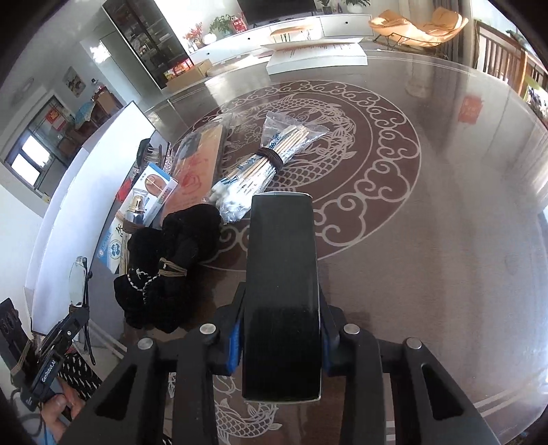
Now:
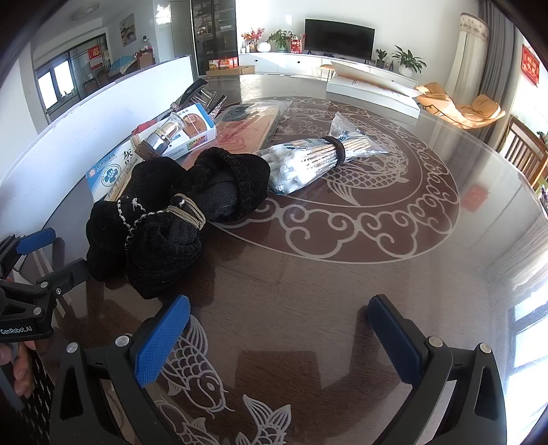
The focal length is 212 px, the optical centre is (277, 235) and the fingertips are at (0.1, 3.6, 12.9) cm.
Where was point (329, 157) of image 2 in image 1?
[264, 171]
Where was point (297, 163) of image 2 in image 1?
[234, 196]
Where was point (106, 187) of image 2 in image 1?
[116, 260]
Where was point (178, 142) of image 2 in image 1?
[150, 204]
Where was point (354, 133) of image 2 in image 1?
[286, 130]
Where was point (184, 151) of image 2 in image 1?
[158, 207]
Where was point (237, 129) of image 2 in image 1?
[192, 165]
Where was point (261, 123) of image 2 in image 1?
[209, 151]
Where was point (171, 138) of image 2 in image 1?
[142, 206]
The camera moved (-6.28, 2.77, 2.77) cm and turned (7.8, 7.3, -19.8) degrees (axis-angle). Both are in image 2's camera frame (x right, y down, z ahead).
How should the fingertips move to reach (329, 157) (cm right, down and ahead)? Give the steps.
Match in image 1: (264, 171)
Lens distortion: small
Without the rotation = (264, 171) rotated by (-7.8, -7.3, 19.8) degrees = (255, 195)
Shift in x = 255 − 329 = -74 px
Pixels from centre = 255 − 277 = -22 px
Depth = (focal length × move right − pixels from centre × move ahead) / shift = (212 × (-6.28) − (-22) × 2.77) / (-74) = (-1331.36 − (-60.94)) / (-74) = -1270.42 / (-74) = 17.2 cm
Right of the camera ≈ 4.5 cm
Down from the camera ≈ -6.8 cm
From the fingertips = (right, down, depth) − fingertips = (4.5, -6.8, 17.2) − (0.1, 3.6, 12.9) = (4.4, -10.4, 4.3) cm
Between the fingers? no
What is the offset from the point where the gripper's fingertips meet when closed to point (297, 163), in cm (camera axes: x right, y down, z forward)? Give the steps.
Match in image 1: (234, 196)
Lens distortion: small
Without the rotation = (234, 196) rotated by (-7.8, -7.3, 19.8) degrees = (218, 207)
Shift in x = 218 − 297 = -79 px
Pixels from centre = 218 − 277 = -59 px
Depth = (focal length × move right − pixels from centre × move ahead) / shift = (212 × (-6.28) − (-59) × 2.77) / (-79) = (-1331.36 − (-163.43)) / (-79) = -1167.93 / (-79) = 14.8 cm
Right of the camera ≈ 1.5 cm
Down from the camera ≈ -5.3 cm
From the fingertips = (right, down, depth) − fingertips = (1.5, -5.3, 14.8) − (0.1, 3.6, 12.9) = (1.4, -8.9, 1.9) cm
Between the fingers? no
